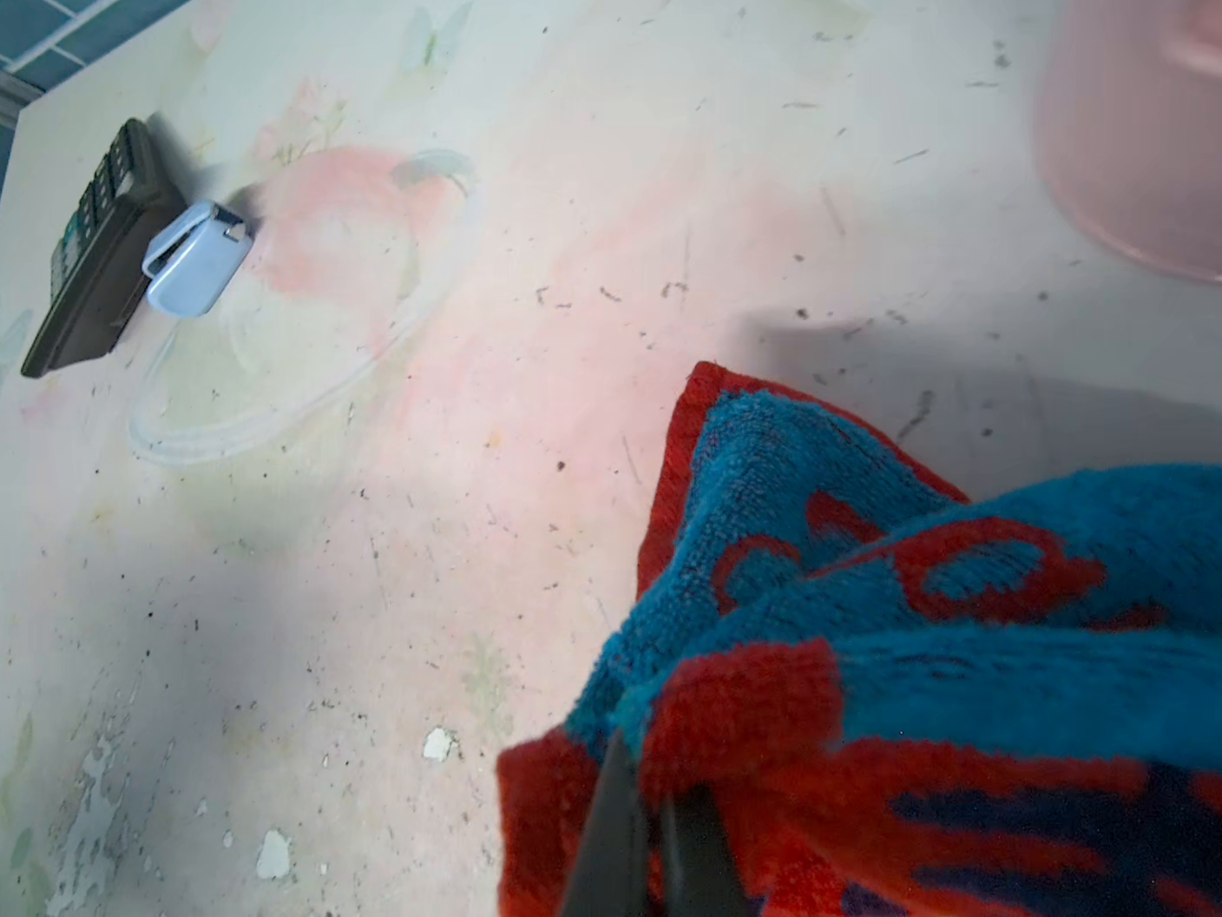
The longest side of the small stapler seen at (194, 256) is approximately sixty-three millimetres.
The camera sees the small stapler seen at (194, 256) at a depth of three hundred eleven millimetres.
